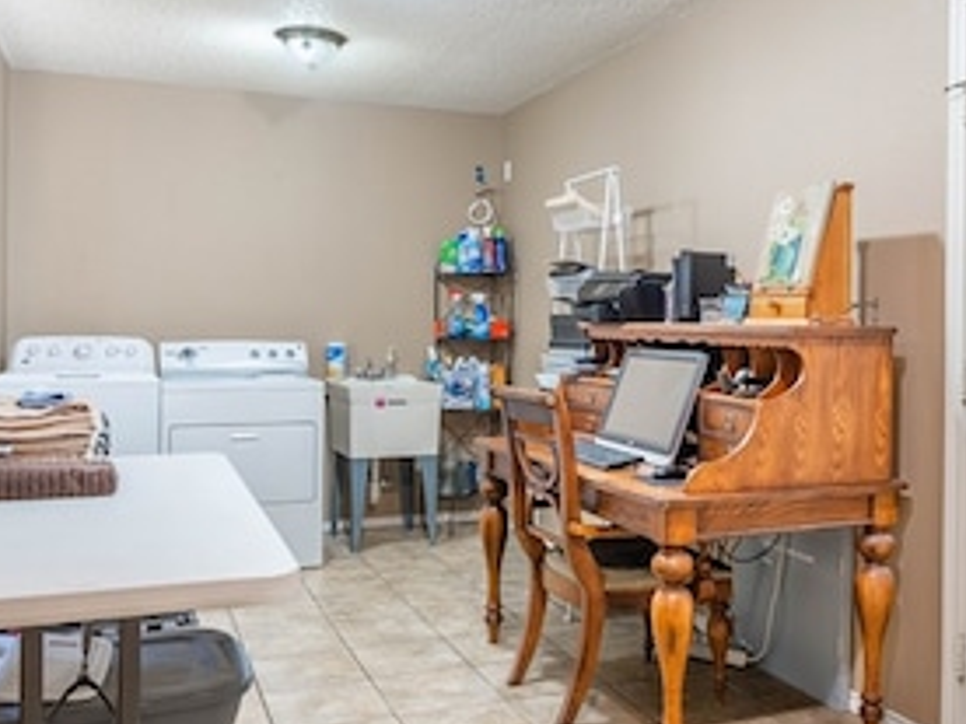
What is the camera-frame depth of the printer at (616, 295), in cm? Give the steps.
Opposite edges: (575, 296), (667, 295)
Actual size parallel to the image plane ≈ 31.4 cm
Size in the image = √((667 − 575)² + (296 − 295)²) = 92 px
Focal length ≈ 1030 px
Distance = focal length × actual size / size in the image = 1030 × 31.4 / 92 = 351.5 cm
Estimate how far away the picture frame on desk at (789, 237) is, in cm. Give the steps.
Opposite edges: (810, 185), (787, 291)
Actual size parallel to the image plane ≈ 30.4 cm
Size in the image = √((810 − 787)² + (291 − 185)²) = 108 px
Distance = focal length × actual size / size in the image = 1030 × 30.4 / 108 = 289.9 cm
